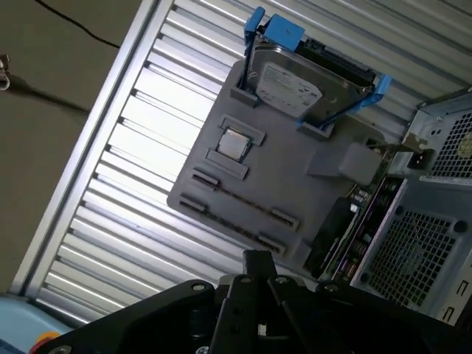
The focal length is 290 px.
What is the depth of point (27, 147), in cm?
115.2
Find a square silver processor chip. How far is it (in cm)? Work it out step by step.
Pixel: (233, 145)
Edges: (220, 138), (246, 151)
Size in pixels = sqrt((246 - 220)^2 + (151 - 138)^2) = 29 px
True size ≈ 3.6 cm
Depth = focal length * true size / size in pixels = 290 * 3.6 / 29 = 36.0 cm
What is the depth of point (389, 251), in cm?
29.5
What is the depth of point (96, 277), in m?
0.382
